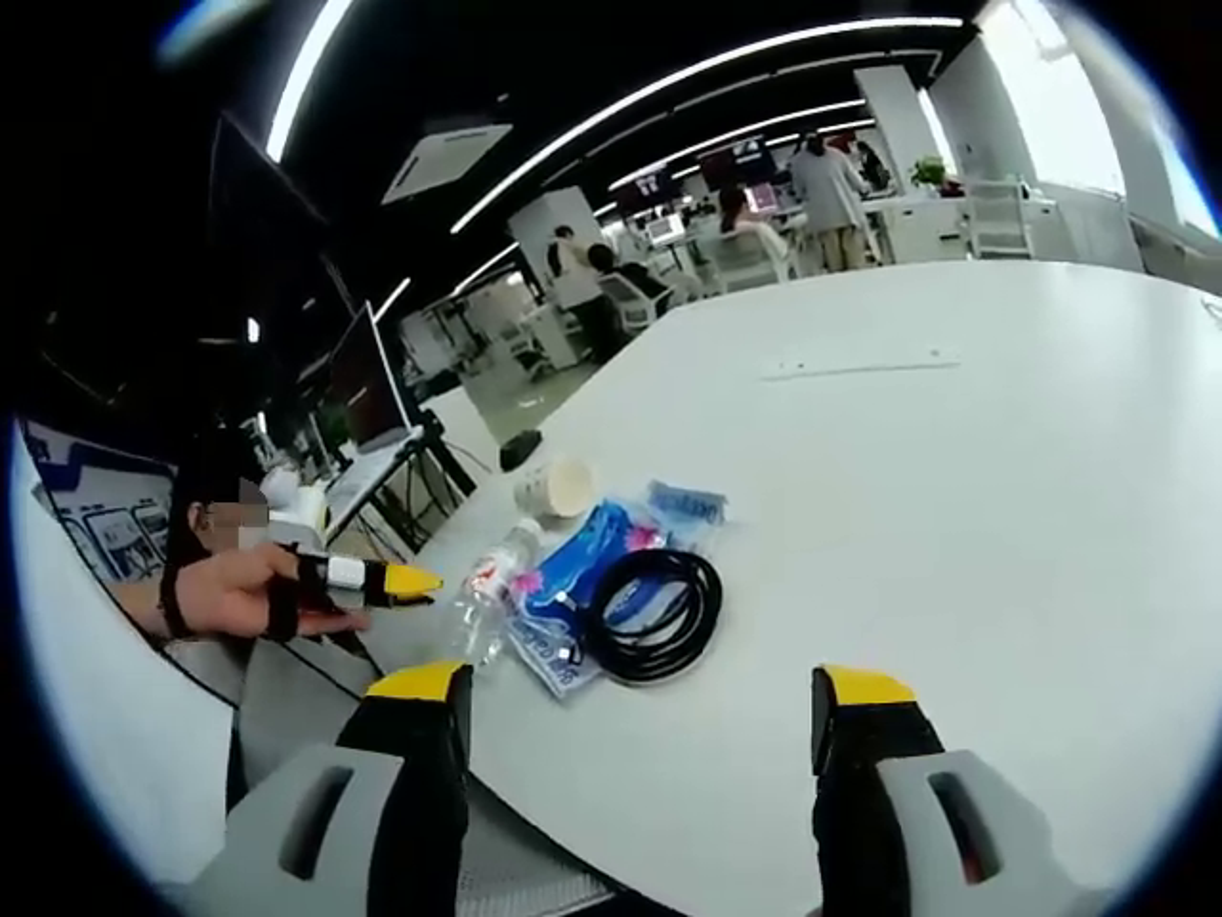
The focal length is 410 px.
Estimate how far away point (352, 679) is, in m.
0.352
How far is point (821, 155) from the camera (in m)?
1.792
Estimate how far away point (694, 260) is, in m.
3.641
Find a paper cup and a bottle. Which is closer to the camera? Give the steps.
Paper cup: at (558, 488), depth ≈ 45.2 cm
Bottle: at (472, 639), depth ≈ 36.9 cm
Comparison: 36.9 < 45.2
Closer: bottle
